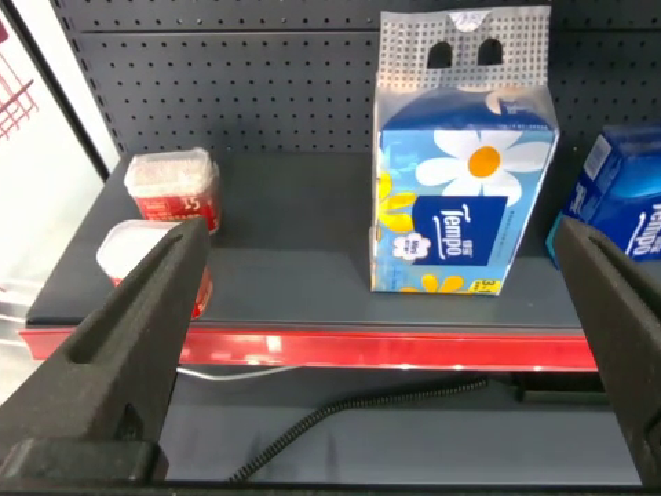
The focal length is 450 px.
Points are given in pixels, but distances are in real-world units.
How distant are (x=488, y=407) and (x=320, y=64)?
61.6 cm

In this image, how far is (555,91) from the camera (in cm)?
56.8

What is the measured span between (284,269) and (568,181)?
1.274 ft

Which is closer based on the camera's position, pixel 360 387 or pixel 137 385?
pixel 137 385

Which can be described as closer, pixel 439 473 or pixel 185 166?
pixel 185 166

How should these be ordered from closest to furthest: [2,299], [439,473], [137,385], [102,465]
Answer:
[102,465] < [137,385] < [439,473] < [2,299]

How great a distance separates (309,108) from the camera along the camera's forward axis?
60.1 cm

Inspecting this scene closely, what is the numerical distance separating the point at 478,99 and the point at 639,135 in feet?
0.580

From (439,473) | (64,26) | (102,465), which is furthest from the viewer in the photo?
(439,473)

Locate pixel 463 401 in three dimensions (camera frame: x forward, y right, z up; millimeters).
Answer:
(786, 233, -269)

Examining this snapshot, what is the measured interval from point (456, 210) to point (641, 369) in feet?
1.009

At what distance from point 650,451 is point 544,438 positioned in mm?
770

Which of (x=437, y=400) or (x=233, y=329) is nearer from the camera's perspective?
(x=233, y=329)

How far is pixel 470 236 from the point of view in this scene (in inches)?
16.00

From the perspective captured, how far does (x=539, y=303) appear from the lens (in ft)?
1.529

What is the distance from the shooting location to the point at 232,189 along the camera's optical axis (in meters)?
0.606

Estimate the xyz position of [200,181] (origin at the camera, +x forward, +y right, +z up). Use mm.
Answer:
(495, -139, 72)

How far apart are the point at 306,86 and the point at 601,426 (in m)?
0.720

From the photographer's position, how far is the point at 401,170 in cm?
35.7

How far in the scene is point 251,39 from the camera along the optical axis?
542 millimetres

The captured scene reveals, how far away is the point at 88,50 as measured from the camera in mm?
562

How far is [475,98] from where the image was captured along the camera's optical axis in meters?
0.347

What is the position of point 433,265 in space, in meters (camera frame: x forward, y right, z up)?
(0.437, 0.100, -0.017)
